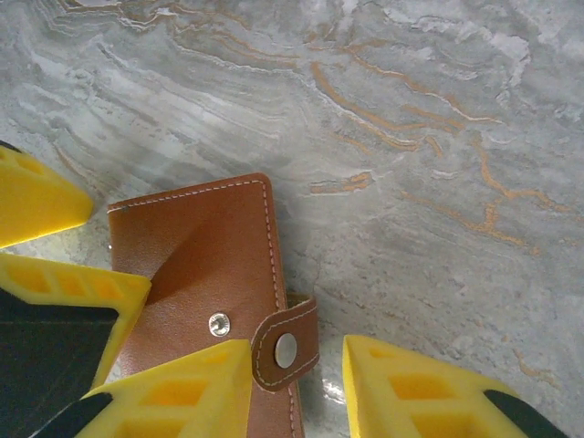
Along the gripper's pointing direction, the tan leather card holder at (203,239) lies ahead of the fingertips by 4.7 cm.
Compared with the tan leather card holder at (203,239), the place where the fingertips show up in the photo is lower.
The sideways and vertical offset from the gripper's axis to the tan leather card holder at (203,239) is 3.4 cm to the left and 0.9 cm up.
